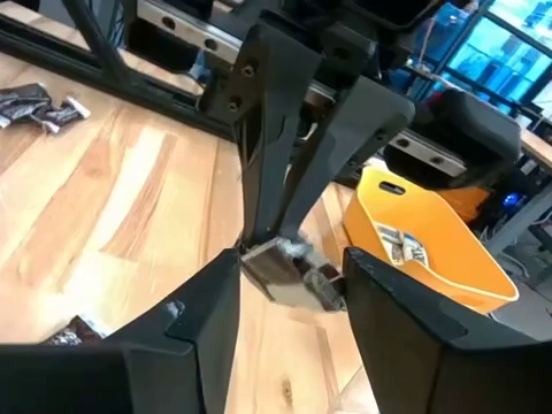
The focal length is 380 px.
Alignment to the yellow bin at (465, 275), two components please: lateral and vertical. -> 232 mm right and 185 mm down.
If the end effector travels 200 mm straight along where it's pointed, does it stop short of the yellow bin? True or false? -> True.
